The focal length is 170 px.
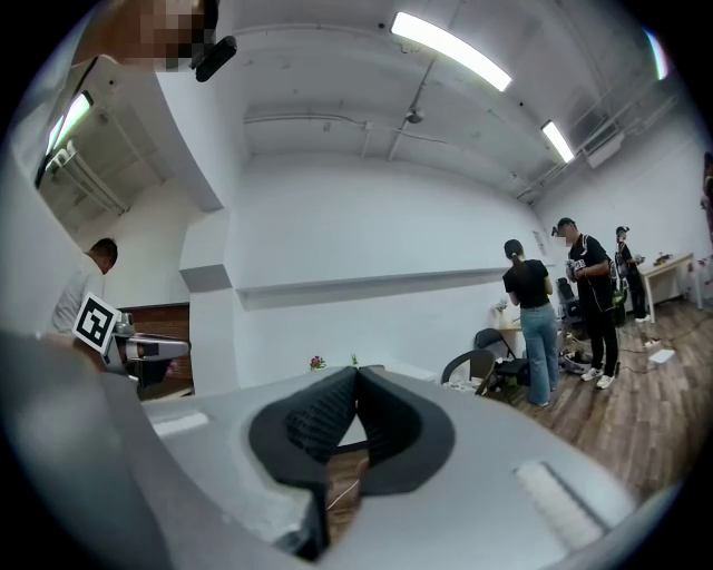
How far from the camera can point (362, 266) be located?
55.58 inches

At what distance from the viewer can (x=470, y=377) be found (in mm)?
1340

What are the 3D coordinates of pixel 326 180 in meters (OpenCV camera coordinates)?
(-0.326, -1.088, 1.611)

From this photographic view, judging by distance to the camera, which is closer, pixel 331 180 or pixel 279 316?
pixel 279 316

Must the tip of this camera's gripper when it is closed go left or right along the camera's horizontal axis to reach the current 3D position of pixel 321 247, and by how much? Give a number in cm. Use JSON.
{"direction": "left", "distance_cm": 29.9}

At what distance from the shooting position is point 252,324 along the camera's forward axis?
1.249m

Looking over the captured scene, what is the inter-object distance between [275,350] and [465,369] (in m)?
1.807

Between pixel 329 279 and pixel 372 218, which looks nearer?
pixel 329 279

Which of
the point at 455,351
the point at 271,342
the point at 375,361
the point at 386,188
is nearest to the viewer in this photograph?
the point at 271,342

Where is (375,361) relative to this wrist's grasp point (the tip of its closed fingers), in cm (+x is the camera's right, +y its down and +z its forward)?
(16.6, 62.8, 127.8)

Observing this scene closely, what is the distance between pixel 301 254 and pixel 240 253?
526 mm

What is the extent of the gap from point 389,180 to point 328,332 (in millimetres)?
1800

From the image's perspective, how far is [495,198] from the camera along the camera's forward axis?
2371 mm

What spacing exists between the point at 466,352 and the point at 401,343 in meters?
0.831

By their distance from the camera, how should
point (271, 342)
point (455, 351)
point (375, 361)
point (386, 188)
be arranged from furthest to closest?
point (386, 188)
point (455, 351)
point (375, 361)
point (271, 342)

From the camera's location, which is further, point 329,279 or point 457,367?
point 457,367

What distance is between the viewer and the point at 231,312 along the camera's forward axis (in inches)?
41.97

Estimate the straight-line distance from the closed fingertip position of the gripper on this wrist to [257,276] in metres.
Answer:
1.353

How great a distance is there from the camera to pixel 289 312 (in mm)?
1341

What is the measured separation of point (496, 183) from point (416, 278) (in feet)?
9.510

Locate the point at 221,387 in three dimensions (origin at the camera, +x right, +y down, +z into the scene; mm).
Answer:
(-987, 759, 899)

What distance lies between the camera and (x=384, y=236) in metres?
1.552

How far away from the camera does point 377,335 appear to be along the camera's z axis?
4.741 ft

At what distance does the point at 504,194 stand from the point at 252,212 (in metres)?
4.322

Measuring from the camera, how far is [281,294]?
1.364 metres

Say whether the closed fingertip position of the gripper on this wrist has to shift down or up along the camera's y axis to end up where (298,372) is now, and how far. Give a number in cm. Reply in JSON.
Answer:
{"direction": "down", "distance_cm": 67.1}

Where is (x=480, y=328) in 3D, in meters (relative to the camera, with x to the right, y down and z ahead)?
(1.469, 0.548, 1.715)
